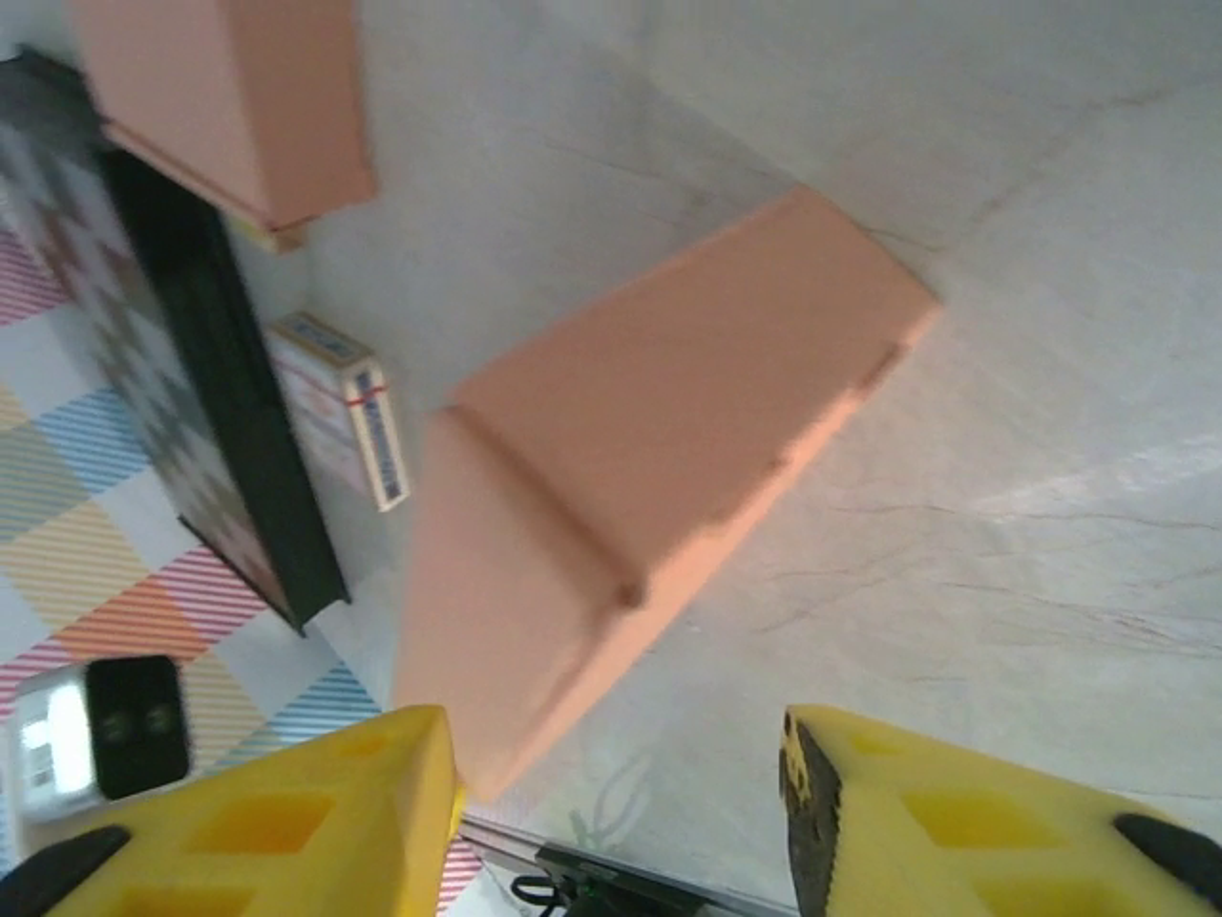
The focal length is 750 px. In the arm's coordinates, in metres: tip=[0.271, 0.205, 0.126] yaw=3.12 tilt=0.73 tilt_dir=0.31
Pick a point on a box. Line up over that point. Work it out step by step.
Box: at (650, 461)
Spot straight below the gripper: (959, 363)
Error right in the image ≈ -0.019 m
Error up in the image ≈ 0.016 m (measured parallel to the ground, though from here the point appears below the landing spot)
Image right, in the arm's axes = (cos(yaw), sin(yaw)) = (cos(3.12), sin(3.12)) = (-1.000, 0.022)
Image up, in the arm's axes = (-sin(yaw), cos(yaw)) = (-0.022, -1.000)
Move = error right × image right + error up × image up = -0.019 × (-1.000, 0.022) + 0.016 × (-0.022, -1.000) = (0.019, -0.016) m
Target = tip + move = (0.271, 0.205) + (0.019, -0.016) = (0.290, 0.189) m
Distance to move = √(0.019² + (-0.016)²) = 0.025 m
Lined up before moving (within 0.02 m)? 0.025 ≥ 0.02, so no
